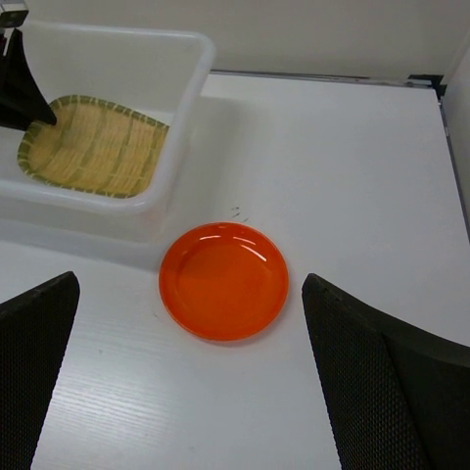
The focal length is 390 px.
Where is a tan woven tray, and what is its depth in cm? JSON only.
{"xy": [101, 151], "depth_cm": 56.3}
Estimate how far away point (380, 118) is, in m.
0.592
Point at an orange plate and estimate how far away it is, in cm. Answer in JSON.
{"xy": [222, 274], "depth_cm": 46.0}
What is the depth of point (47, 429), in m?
0.385
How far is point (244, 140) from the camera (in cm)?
58.2
